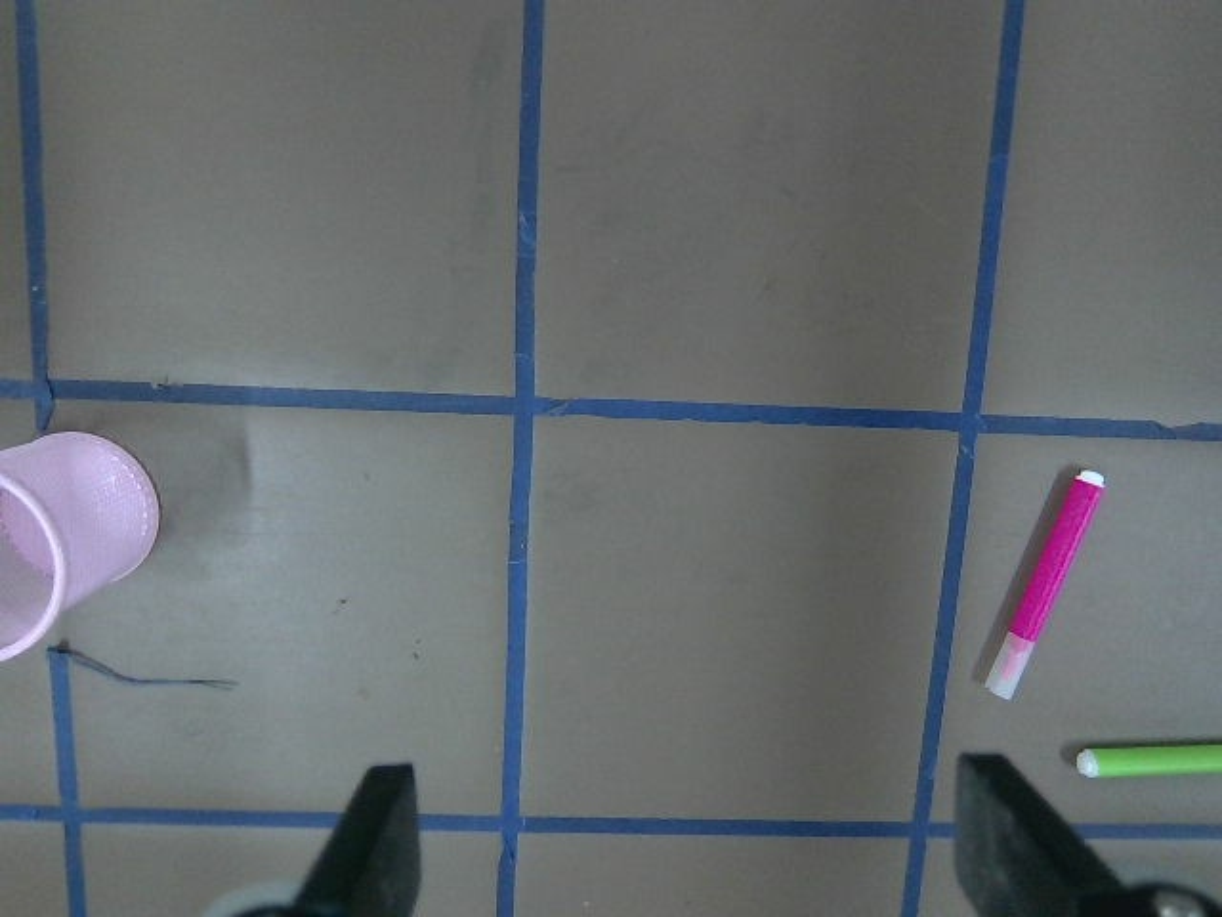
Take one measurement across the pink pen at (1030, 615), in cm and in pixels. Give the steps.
True size ≈ 12.2 cm
Opposite edges: (997, 693), (1094, 473)
Size in pixels = √((1094 − 997)² + (693 − 473)²) = 240 px
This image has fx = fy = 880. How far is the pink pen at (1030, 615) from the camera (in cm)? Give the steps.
Depth = focal length × true size ÷ size in pixels = 880 × 12.2 ÷ 240 = 44.7 cm
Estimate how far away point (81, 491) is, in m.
0.378
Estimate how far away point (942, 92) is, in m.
0.382
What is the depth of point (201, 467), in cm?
41.2
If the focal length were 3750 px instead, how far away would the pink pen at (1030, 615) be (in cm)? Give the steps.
Depth = focal length × true size ÷ size in pixels = 3750 × 12.2 ÷ 240 = 190.6 cm
